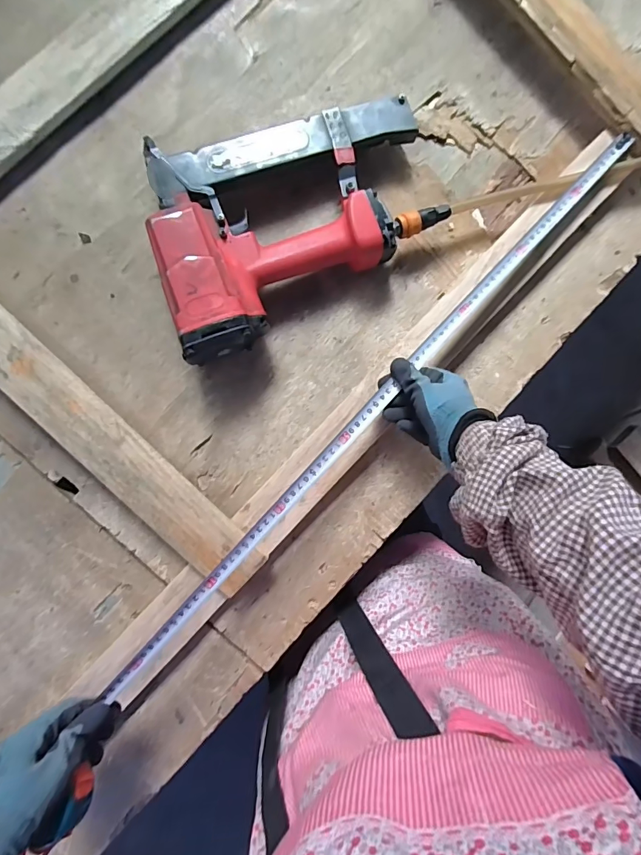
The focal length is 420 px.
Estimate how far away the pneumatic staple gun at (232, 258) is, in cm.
45.9
